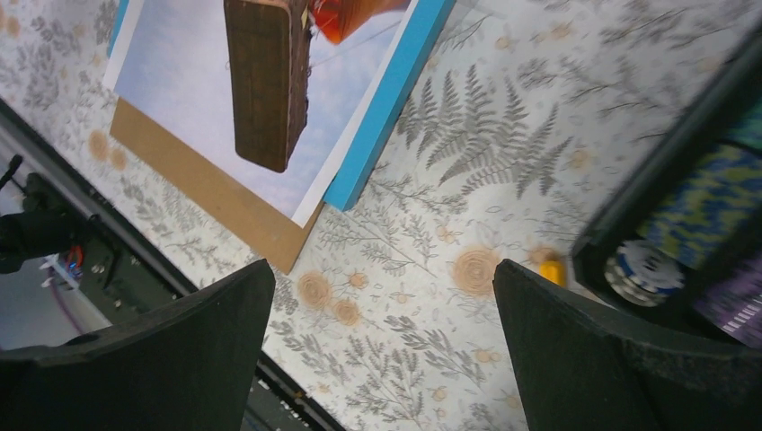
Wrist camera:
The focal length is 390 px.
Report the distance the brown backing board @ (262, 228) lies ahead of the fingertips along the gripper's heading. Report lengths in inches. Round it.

7in

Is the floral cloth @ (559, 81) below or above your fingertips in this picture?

Above

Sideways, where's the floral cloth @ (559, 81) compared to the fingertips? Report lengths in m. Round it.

Right by 0.13m

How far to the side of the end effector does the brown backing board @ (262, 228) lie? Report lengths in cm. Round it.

Left by 13cm

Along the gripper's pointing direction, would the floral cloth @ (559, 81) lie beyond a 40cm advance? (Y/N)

N

